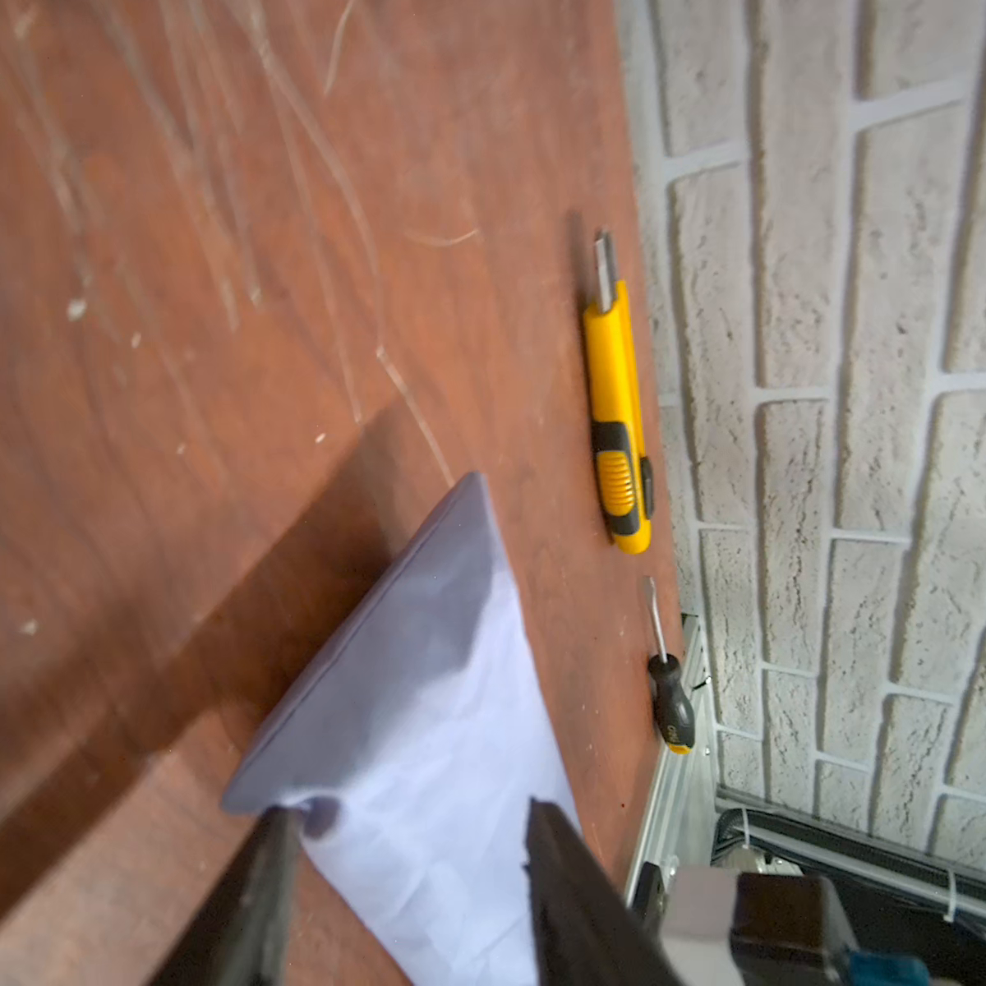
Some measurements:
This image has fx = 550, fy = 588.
How far must you still advance to be level with the fabric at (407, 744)? Answer in a sentence. Along the gripper's pointing direction, the fabric lies ahead of the fingertips by 1.3 cm.
